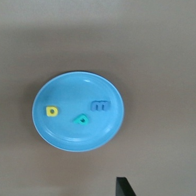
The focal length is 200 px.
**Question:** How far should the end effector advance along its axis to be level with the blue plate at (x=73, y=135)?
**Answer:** 31.9 cm

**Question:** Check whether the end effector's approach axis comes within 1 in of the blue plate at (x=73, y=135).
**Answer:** no

